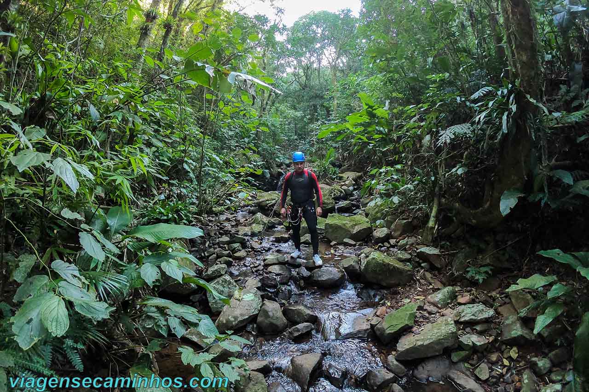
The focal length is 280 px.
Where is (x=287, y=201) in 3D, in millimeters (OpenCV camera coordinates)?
(-197, 140, 7664)

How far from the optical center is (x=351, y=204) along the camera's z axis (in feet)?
25.0

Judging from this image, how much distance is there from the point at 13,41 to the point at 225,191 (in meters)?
3.85

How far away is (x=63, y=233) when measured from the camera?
2025 millimetres

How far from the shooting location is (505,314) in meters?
3.03

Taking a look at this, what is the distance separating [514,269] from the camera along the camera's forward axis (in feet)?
11.1

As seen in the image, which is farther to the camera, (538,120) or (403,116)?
(403,116)

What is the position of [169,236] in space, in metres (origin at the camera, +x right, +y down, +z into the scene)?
(-0.96, 0.31, 2.13)

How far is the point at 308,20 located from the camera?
2052 cm

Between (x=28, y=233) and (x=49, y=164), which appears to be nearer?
(x=49, y=164)

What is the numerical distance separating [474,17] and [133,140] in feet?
17.0

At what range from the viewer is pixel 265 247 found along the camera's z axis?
18.4ft

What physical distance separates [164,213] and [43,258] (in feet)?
7.12

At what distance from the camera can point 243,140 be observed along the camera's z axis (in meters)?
7.86

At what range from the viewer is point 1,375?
1262 mm

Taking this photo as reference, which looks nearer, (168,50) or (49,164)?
(49,164)

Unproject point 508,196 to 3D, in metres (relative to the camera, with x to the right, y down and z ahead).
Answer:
(2.37, 0.01, 3.08)

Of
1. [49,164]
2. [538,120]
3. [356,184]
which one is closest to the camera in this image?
[49,164]

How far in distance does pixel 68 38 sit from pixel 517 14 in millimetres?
5588

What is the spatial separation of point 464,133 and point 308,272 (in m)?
3.07

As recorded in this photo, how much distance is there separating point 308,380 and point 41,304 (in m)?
2.37

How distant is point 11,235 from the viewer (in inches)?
79.2

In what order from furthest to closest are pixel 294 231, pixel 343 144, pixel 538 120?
pixel 343 144, pixel 294 231, pixel 538 120
